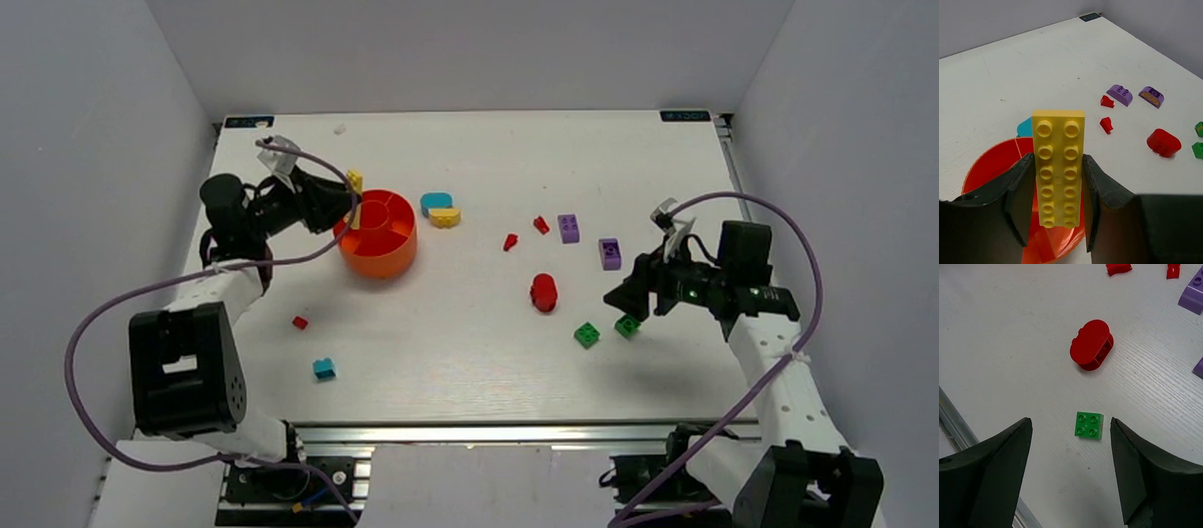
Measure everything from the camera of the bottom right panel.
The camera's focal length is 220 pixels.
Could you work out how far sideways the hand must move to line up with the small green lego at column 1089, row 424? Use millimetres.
18 mm to the right
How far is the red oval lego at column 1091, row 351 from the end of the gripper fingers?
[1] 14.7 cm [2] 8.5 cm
[1] 14.7 cm
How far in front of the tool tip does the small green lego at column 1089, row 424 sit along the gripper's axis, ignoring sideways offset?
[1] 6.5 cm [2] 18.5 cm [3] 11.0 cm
[1] 6.5 cm
